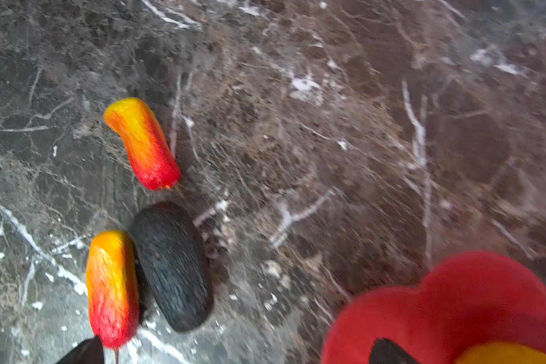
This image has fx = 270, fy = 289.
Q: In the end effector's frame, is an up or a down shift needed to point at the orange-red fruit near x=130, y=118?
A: up
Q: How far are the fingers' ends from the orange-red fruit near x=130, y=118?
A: 18.2 centimetres
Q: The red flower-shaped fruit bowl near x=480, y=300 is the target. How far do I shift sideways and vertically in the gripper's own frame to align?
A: right by 18.1 centimetres, down by 6.4 centimetres
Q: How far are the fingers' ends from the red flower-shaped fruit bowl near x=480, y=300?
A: 20.8 centimetres
